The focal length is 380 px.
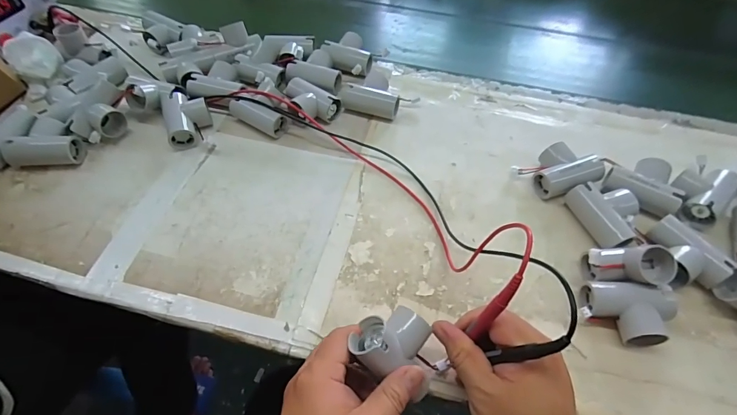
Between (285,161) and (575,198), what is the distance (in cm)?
33.7

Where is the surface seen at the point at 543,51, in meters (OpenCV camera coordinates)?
(0.293, -0.260, 0.644)

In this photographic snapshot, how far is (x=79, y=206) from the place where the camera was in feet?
1.442

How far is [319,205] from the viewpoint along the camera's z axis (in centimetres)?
43.8

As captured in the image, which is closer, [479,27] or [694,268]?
[694,268]

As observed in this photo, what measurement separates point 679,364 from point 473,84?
41.2cm

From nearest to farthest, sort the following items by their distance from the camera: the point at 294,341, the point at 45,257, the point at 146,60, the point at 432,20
the point at 294,341, the point at 45,257, the point at 146,60, the point at 432,20

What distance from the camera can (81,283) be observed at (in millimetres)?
384

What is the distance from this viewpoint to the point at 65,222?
1.408ft

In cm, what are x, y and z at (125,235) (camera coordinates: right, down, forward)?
(-26.7, 3.0, 42.2)

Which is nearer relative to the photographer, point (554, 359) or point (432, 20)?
point (554, 359)

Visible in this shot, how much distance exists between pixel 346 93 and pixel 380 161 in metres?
0.111

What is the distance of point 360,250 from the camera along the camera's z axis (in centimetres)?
41.0

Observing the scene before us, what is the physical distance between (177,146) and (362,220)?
0.259 metres

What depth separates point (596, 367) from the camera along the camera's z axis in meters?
0.346

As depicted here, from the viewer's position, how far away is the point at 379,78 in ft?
1.777

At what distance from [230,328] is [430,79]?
43.5 centimetres

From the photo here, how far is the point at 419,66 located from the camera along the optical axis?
0.599m

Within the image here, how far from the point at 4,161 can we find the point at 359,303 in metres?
0.456

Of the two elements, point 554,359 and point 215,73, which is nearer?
point 554,359

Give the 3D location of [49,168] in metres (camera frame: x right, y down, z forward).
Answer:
(-0.392, -0.047, 0.472)

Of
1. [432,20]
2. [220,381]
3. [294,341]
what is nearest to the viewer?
[294,341]

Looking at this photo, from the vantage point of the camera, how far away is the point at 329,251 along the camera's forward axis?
0.407m
